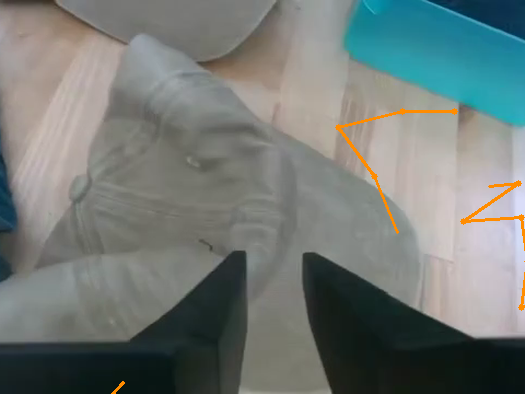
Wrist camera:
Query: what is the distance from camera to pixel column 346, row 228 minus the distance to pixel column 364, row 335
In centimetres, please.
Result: 14.8
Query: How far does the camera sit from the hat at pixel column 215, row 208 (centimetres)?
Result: 18.2
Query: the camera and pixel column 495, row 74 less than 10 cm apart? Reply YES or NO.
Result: NO
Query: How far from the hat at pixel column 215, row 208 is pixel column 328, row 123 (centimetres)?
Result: 11.8
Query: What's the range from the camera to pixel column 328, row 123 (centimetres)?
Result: 25.6
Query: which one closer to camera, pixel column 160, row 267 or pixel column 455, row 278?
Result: pixel column 160, row 267
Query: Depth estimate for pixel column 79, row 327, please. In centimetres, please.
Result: 13.3
